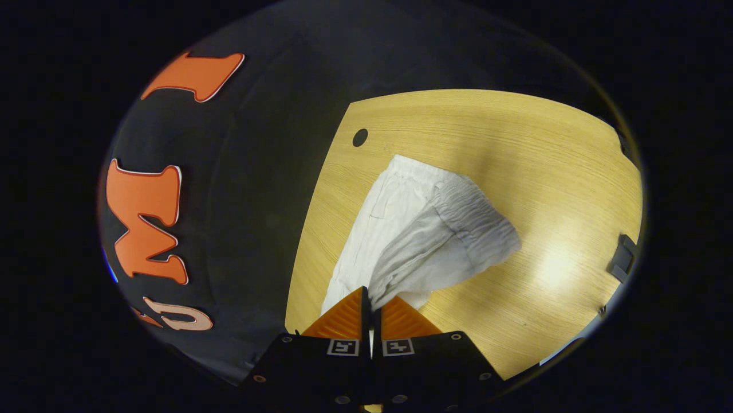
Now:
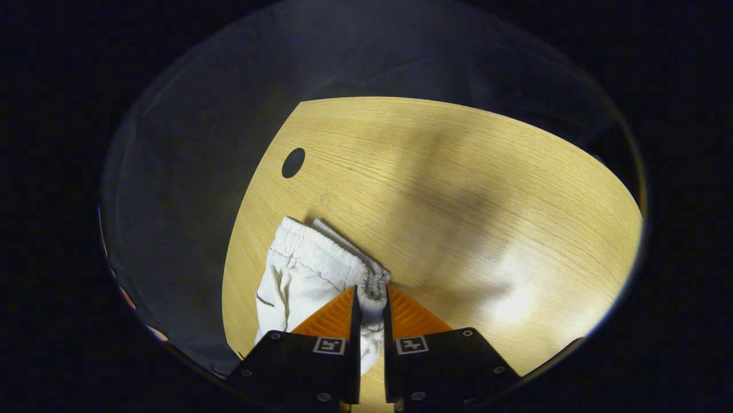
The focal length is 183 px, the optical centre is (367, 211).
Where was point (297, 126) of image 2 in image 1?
[355, 117]
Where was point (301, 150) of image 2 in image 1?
[364, 129]
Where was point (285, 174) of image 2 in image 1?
[356, 145]
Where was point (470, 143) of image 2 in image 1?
[458, 105]
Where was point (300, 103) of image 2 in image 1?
[350, 103]
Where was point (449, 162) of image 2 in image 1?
[449, 116]
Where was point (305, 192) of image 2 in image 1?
[375, 150]
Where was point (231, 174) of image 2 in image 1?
[309, 155]
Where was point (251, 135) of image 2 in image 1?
[320, 127]
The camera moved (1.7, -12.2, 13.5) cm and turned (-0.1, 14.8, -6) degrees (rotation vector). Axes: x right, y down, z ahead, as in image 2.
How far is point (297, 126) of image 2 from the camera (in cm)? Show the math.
Match in image 1: (355, 117)
Lens distortion: too large to triangulate
Depth by eye ≈ 30.8 cm
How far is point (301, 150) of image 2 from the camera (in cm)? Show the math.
Match in image 1: (364, 129)
Lens distortion: too large to triangulate
Depth by eye ≈ 26.6 cm
